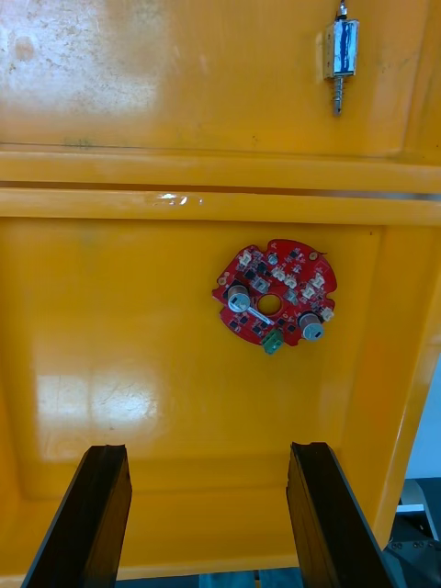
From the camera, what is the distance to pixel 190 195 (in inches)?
7.63

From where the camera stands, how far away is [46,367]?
292 millimetres

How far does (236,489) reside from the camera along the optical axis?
349mm

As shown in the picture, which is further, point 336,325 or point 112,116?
point 336,325

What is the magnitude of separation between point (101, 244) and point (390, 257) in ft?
0.704

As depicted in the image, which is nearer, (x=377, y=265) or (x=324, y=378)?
(x=377, y=265)

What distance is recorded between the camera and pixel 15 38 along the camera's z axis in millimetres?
218

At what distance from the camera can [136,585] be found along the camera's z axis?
34.2 cm

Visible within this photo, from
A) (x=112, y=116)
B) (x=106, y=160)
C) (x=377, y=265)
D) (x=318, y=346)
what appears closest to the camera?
(x=106, y=160)

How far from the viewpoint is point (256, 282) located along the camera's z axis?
0.889ft

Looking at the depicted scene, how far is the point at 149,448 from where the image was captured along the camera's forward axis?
328 mm

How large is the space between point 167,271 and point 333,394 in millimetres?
187

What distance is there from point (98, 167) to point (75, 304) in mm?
123

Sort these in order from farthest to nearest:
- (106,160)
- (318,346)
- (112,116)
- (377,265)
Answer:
1. (318,346)
2. (377,265)
3. (112,116)
4. (106,160)

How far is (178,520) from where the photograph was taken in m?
0.322

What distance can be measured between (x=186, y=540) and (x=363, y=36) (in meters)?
0.407

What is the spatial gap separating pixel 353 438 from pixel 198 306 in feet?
0.627

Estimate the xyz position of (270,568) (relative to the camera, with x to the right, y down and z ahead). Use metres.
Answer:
(0.050, 0.238, 0.300)

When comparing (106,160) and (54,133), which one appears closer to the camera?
(106,160)

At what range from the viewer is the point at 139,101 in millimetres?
234

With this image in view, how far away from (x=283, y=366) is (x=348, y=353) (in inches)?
2.28

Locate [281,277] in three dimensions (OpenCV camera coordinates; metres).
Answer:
(0.052, -0.005, 0.267)

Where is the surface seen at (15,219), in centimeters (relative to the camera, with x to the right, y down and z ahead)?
(-13.7, -4.6, 25.1)
